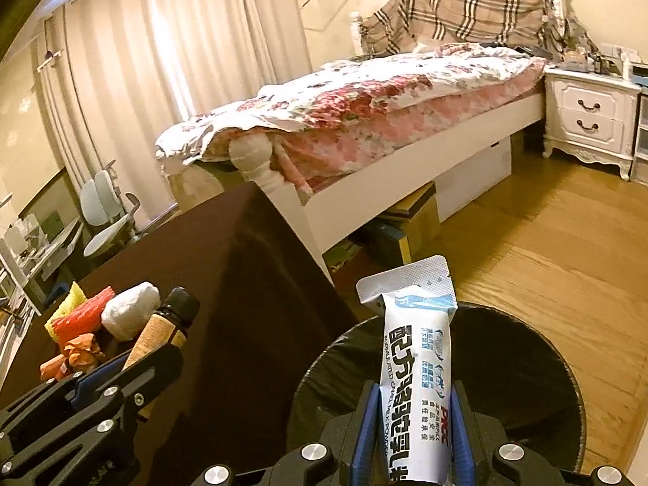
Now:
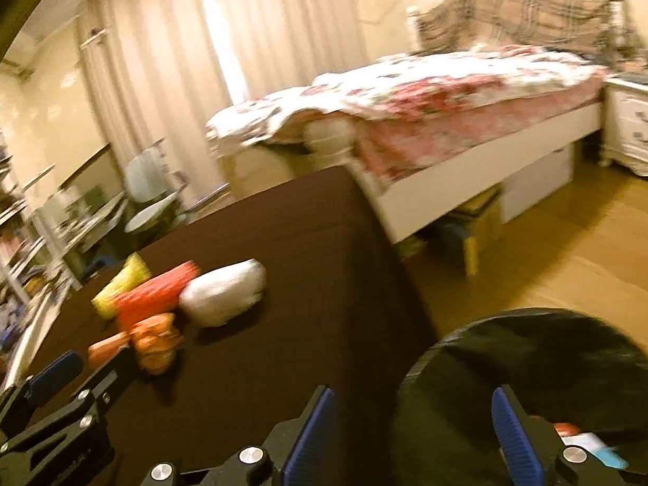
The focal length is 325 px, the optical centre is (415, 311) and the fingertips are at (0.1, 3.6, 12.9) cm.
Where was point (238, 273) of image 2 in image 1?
[137, 294]
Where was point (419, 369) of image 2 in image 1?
[312, 369]
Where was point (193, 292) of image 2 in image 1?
[107, 312]
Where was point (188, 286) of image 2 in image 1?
[105, 307]
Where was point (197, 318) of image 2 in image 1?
[115, 334]
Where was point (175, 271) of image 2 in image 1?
[100, 294]
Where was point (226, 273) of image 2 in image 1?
[129, 294]
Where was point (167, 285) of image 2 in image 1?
[93, 307]
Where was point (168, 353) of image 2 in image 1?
[90, 367]
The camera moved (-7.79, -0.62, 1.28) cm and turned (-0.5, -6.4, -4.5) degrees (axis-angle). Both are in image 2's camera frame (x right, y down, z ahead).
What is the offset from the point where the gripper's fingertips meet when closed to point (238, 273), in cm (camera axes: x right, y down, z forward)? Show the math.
Same point in image 1: (137, 294)
Lens distortion: too large to triangulate
Depth by eye ≈ 19.8 cm
Right of the camera ≈ -12.1 cm
Down from the camera ≈ -2.6 cm
From the fingertips = (right, down, depth) − fingertips = (-12.1, -2.6, 19.8) − (0.1, 3.6, 12.9) = (-12.2, -6.2, 6.9) cm
Is that point where the fingertips would close? no
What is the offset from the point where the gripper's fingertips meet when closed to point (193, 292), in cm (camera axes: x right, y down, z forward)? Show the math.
Same point in image 1: (107, 312)
Lens distortion: too large to triangulate
Depth by eye ≈ 19.5 cm
Right of the camera ≈ -16.1 cm
Down from the camera ≈ -1.4 cm
From the fingertips = (right, down, depth) − fingertips = (-16.1, -1.4, 19.5) − (0.1, 3.6, 12.9) = (-16.2, -5.0, 6.6) cm
Is that point where the fingertips would close? no
